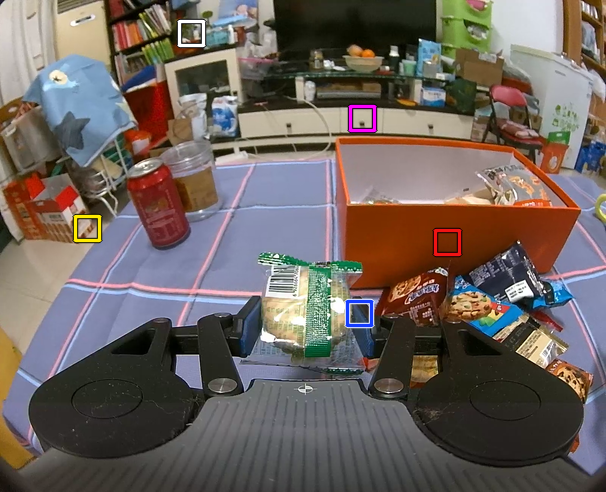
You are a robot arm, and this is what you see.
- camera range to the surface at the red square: 0.25 m
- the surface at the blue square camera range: 0.12 m
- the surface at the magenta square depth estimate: 1.47 m
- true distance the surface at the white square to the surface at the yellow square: 1.37 m
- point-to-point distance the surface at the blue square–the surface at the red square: 0.17 m
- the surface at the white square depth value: 1.38 m
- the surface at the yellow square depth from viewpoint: 1.12 m
